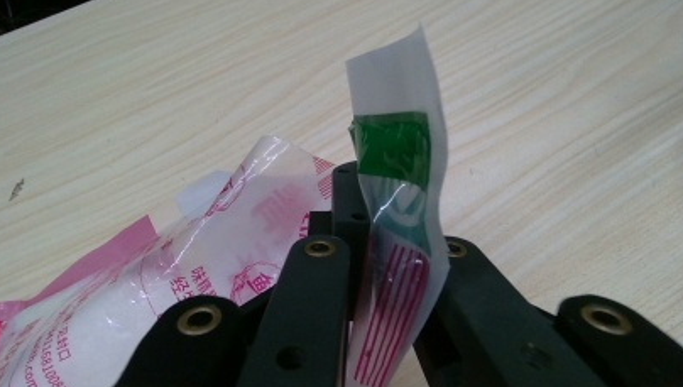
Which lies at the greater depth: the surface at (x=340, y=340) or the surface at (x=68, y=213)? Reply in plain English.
In this photo, of the surface at (x=340, y=340) and the surface at (x=68, y=213), the more distant one is the surface at (x=68, y=213).
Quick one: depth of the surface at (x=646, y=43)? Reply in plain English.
The surface at (x=646, y=43) sits 0.215 metres from the camera.
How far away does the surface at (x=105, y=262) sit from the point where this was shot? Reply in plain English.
Along the camera's viewing axis, the surface at (x=105, y=262) is 0.182 metres out.
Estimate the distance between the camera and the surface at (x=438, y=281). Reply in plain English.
The camera sees the surface at (x=438, y=281) at a depth of 0.067 metres.
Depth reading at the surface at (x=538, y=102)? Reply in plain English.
The depth of the surface at (x=538, y=102) is 0.199 metres.
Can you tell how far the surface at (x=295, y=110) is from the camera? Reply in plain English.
Along the camera's viewing axis, the surface at (x=295, y=110) is 0.223 metres out.
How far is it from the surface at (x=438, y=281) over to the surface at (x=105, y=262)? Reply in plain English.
The surface at (x=105, y=262) lies at a distance from the surface at (x=438, y=281) of about 0.179 metres.
